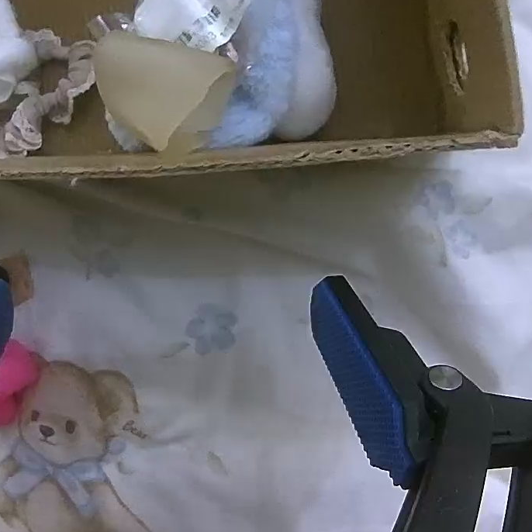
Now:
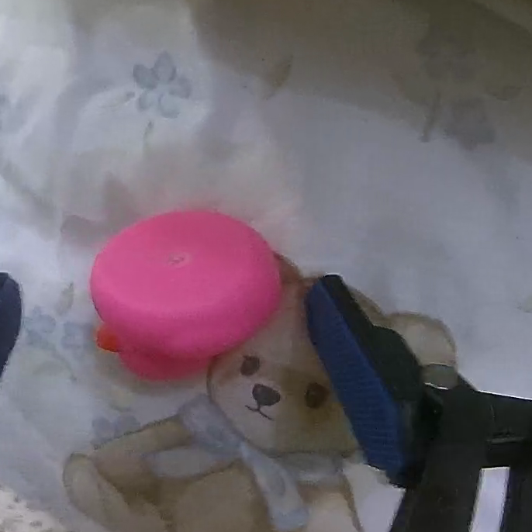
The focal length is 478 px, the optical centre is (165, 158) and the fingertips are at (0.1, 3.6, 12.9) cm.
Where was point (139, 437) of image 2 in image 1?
out of view
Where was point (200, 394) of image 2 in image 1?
[17, 437]
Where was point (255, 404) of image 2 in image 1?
[43, 437]
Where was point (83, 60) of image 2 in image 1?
out of view
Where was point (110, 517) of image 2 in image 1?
out of view
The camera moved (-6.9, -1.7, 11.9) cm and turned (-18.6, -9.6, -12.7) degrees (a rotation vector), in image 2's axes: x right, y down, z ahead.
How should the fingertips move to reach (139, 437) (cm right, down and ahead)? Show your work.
In image 1: out of view, so can't triangulate
Depth ≈ 13.6 cm
Right of the camera ≈ -0.8 cm
Down from the camera ≈ 9.0 cm
Offset = (right, down, depth) − fingertips = (-0.8, 9.0, 13.6) − (0.1, 3.6, 12.9) = (-0.9, 5.4, 0.7) cm
Between the fingers? no
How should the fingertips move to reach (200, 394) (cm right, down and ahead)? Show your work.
In image 1: (17, 437)
Lens distortion: too large to triangulate
Depth ≈ 12.8 cm
Right of the camera ≈ 1.0 cm
Down from the camera ≈ 6.9 cm
Offset = (right, down, depth) − fingertips = (1.0, 6.9, 12.8) − (0.1, 3.6, 12.9) = (0.9, 3.3, -0.1) cm
Between the fingers? no
